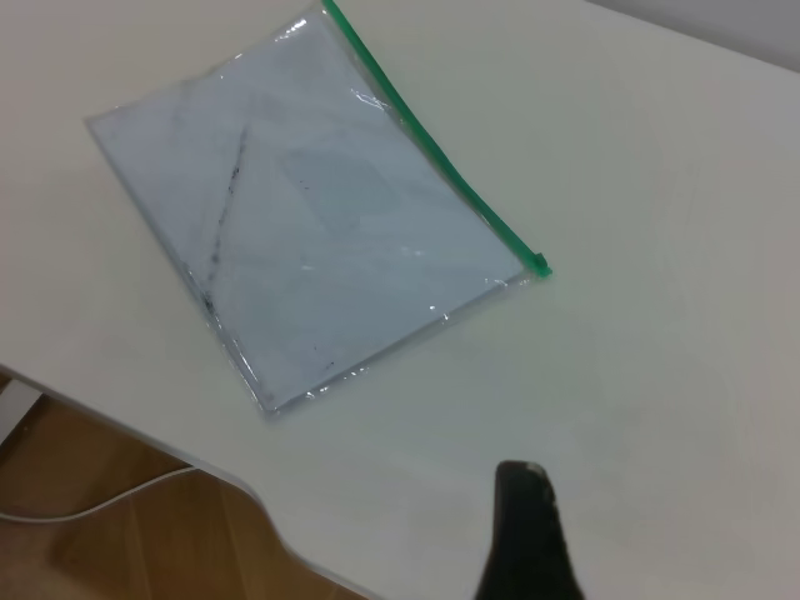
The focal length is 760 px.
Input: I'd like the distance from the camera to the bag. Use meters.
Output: 0.591 m
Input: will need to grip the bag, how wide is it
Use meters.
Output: 0.227 m
